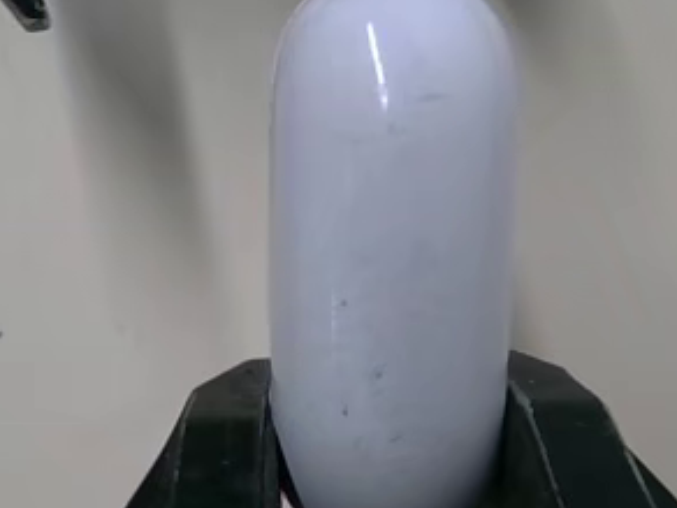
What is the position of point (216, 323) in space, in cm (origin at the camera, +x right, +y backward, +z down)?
(-2.2, -16.4, 1.3)

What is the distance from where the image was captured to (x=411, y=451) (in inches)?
2.85

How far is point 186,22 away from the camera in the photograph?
0.183 metres

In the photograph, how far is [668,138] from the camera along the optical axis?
0.170 metres

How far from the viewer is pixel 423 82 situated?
0.233 ft

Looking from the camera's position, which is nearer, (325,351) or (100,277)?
(325,351)

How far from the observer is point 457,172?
72mm

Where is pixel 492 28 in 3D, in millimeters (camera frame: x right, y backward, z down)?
(13, -77, -19)

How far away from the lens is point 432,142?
0.071 m

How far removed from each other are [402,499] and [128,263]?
0.106 m

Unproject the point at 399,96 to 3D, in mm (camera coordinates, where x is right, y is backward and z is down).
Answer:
(5, -71, -12)

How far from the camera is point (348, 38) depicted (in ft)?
0.238

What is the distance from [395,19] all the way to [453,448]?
35mm

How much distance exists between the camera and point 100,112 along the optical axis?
0.178 meters

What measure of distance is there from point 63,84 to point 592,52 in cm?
10.3

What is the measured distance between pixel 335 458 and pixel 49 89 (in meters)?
0.131

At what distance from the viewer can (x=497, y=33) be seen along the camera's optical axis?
7.7cm

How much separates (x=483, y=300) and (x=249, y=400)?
22 mm

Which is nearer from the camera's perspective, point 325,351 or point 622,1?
point 325,351

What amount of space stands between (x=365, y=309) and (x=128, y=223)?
0.358 ft

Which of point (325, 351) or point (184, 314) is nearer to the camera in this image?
point (325, 351)
